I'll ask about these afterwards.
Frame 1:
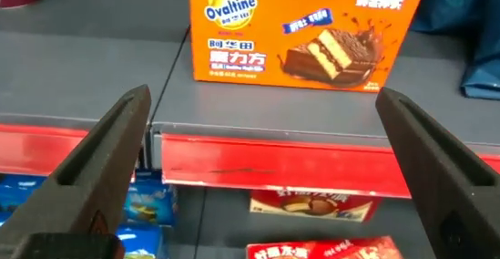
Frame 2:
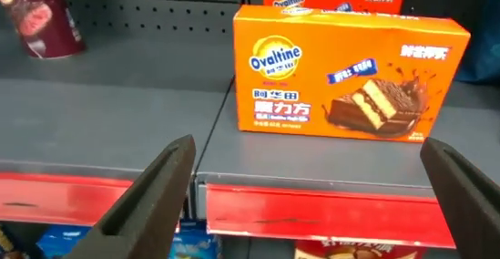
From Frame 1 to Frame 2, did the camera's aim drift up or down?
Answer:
up
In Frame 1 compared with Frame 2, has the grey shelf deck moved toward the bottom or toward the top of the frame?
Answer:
toward the top
